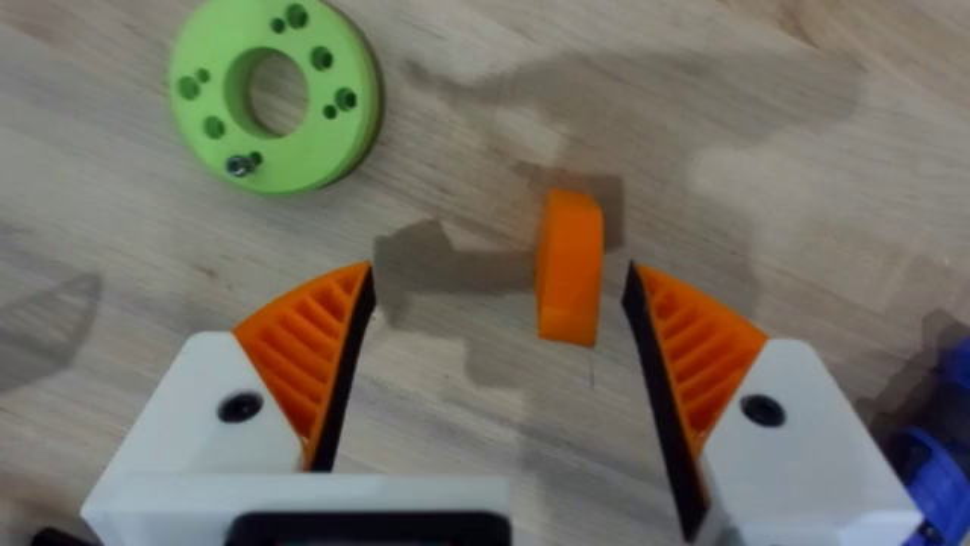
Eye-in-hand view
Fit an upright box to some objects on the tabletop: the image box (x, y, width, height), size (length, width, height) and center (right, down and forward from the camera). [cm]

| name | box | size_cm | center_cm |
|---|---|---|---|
| orange plastic block | [537, 190, 66, 156] | [4.3, 2.1, 9.0] | [3.2, -0.9, 22.6] |

